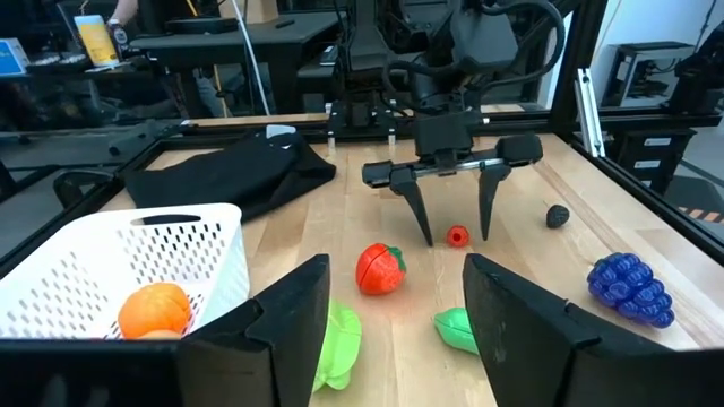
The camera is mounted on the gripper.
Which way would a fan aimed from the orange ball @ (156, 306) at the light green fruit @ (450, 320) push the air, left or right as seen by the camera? right
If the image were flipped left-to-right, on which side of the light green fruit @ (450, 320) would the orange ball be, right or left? right
